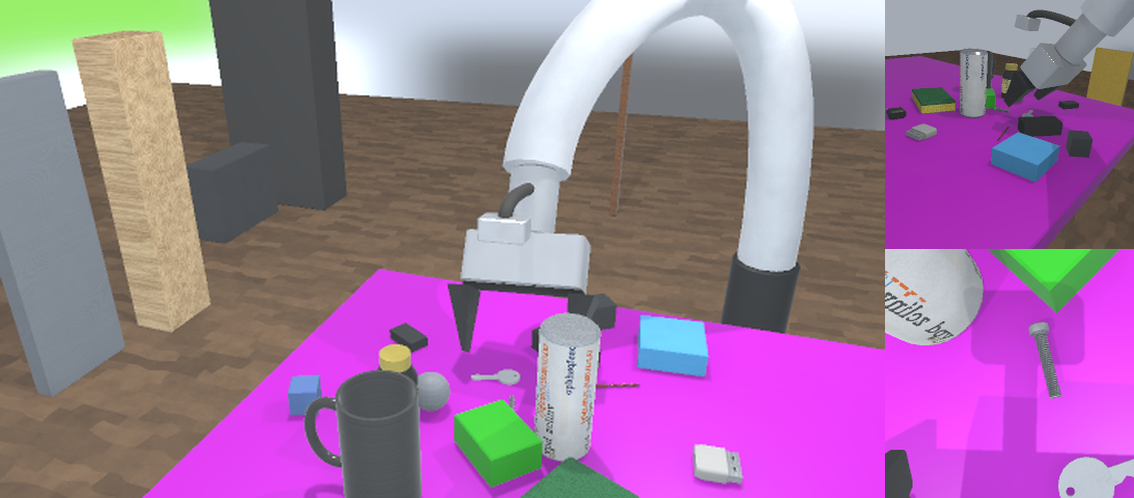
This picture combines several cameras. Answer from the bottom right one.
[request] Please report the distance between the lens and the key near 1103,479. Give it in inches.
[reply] That's 6.4 in.
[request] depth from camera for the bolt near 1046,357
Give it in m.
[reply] Close to 0.172 m.
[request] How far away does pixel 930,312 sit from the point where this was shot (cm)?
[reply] It's 15.3 cm away.
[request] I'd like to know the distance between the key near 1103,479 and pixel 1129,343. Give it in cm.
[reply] They're about 6.4 cm apart.
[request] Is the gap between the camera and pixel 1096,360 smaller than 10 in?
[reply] Yes
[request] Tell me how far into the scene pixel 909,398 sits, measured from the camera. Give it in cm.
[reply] That's 19.1 cm.
